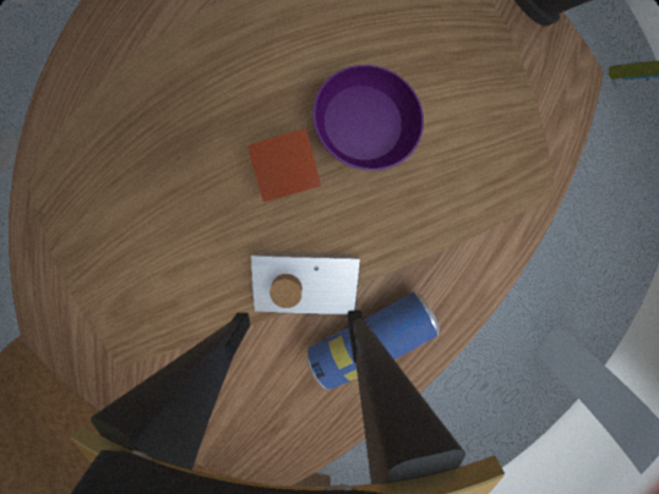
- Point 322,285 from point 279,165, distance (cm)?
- 11.7 centimeters.
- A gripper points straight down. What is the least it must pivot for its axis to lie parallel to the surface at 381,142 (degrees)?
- 90°.
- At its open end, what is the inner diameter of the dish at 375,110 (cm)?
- 8.6 centimeters.
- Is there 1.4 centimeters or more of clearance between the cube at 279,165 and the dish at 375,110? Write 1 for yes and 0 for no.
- 0
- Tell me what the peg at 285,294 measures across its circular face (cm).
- 2.9 centimeters.
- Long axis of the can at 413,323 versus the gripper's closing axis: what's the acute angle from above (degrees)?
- 28°.
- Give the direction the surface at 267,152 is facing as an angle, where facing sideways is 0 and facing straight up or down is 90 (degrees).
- 90°.
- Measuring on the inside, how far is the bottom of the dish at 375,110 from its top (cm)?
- 2.8 centimeters.
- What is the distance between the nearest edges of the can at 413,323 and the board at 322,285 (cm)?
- 1.2 centimeters.
